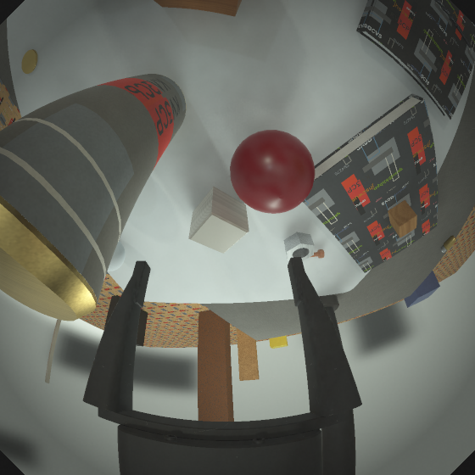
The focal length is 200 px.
Fingertips to the block at pixel (402, 218): how far, in centimeters? Just the number.
Answer:
19.1
Which side would I find the ball at pixel (272, 171) on relative to my fingers, left or right?
Answer:
right
if the hand moves 12 cm straight ahead, does it still fall short of the book at pixel (379, 184)
Answer:
No.
Exercise: find the lateral displacement from the fingertips to the book at pixel (379, 184). Give it in centimeters. Just the number. Count right as positive.
Answer:
+14.7
Measure the gap from the fingertips to the cube at pixel (219, 221). Give it in centimeters. Just the number.
Answer:
4.4
